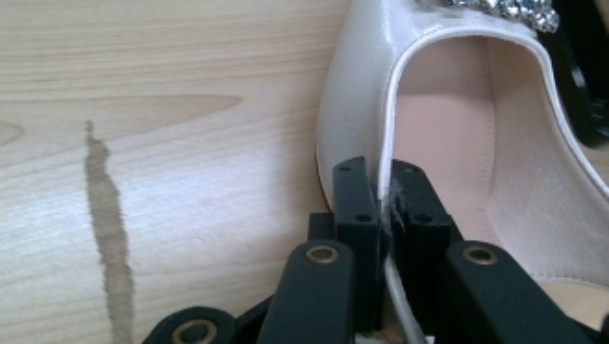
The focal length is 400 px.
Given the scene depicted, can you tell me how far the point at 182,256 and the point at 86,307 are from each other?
0.03 metres

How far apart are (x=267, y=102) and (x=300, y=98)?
0.045 feet

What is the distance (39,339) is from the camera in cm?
12.4

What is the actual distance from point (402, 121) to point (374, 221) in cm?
9.9

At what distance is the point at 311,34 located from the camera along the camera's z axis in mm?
174

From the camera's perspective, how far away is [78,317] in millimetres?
128

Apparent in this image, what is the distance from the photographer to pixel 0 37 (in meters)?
0.14

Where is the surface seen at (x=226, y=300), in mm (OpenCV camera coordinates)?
(-26, 44, 139)

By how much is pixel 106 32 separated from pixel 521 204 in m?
0.17

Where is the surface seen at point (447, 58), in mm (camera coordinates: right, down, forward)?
(62, -49, 171)

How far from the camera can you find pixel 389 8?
0.414 ft

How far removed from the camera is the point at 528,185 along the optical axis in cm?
15.5

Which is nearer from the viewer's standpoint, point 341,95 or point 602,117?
point 341,95

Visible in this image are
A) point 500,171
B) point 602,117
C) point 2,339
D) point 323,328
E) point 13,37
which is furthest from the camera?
point 602,117

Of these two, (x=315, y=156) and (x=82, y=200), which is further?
(x=315, y=156)

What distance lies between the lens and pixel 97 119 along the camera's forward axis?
0.14 meters

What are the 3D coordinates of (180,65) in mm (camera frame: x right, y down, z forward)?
(-46, -40, 156)

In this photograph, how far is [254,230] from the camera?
14.7cm

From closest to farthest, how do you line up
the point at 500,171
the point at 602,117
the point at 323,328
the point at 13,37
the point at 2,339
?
1. the point at 323,328
2. the point at 2,339
3. the point at 13,37
4. the point at 500,171
5. the point at 602,117

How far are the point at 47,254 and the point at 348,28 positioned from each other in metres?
0.12

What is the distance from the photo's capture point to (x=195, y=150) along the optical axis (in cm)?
14.9

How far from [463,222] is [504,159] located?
32 mm

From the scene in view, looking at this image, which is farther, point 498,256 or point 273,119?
point 273,119
